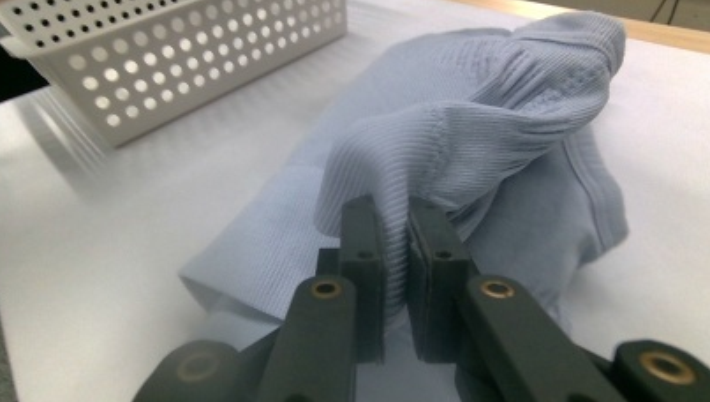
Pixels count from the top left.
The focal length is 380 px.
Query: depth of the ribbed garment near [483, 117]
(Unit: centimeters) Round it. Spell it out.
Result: Twelve centimetres
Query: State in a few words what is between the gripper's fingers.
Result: Light blue ribbed fabric
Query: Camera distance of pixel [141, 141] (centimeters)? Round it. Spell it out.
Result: Thirty-one centimetres
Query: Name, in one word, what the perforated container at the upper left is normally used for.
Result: Storage
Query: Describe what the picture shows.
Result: A dark two-fingered gripper is pinching a light blue ribbed piece of clothing on a white tabletop, with a perforated white basket at the upper left.
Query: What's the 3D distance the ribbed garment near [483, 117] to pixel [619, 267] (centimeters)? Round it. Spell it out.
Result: Thirteen centimetres
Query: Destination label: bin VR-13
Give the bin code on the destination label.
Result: The bin code is VR-13.
